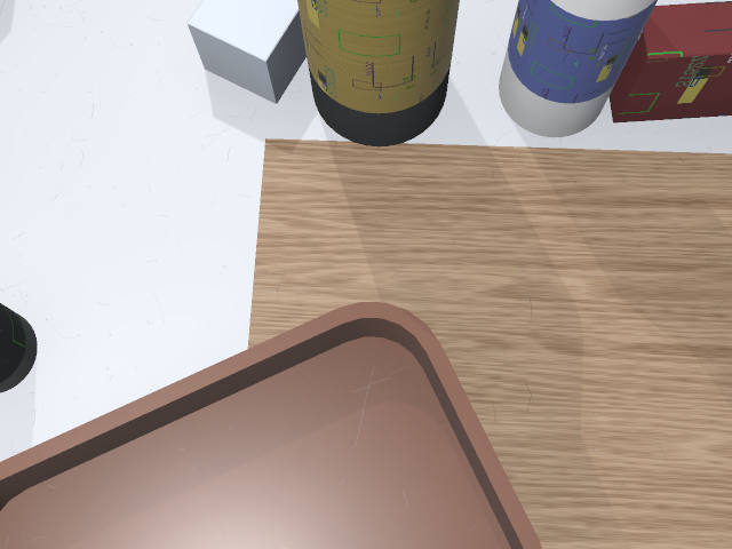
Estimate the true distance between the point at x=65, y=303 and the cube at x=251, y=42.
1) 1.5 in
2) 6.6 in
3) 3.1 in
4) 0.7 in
2
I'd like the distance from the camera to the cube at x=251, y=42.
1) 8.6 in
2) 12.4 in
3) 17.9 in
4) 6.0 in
3
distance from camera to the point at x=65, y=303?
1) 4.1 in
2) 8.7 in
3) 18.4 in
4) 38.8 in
3
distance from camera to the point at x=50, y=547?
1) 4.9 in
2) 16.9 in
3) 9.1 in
2
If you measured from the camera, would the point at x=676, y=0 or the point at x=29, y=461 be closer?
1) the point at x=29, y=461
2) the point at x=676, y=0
1
